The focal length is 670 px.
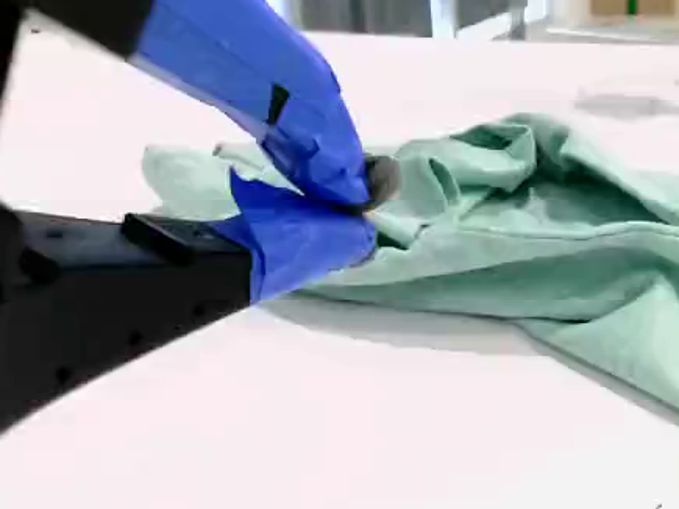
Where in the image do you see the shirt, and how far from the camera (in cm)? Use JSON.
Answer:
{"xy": [648, 267], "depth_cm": 18.9}

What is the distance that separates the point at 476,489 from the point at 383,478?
0.022 meters

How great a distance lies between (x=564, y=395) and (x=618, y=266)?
49 millimetres

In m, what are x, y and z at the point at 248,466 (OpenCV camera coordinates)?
(-0.021, 0.055, 0.167)

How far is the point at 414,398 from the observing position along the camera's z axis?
0.180 m

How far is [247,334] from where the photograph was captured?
0.728 ft

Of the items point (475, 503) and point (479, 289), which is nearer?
point (475, 503)

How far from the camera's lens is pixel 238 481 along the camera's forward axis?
6.42 inches

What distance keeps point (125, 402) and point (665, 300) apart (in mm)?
154

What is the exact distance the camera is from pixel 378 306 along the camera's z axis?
0.226 metres

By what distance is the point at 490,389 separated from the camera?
0.179 m

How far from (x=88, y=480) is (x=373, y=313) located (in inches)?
3.67

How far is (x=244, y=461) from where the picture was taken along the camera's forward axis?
0.555 ft

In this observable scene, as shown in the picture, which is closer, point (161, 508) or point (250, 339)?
point (161, 508)

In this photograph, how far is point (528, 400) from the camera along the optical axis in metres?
0.172

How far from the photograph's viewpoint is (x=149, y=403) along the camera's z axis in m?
0.196

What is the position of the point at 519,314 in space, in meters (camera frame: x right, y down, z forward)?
(0.055, 0.021, 0.202)
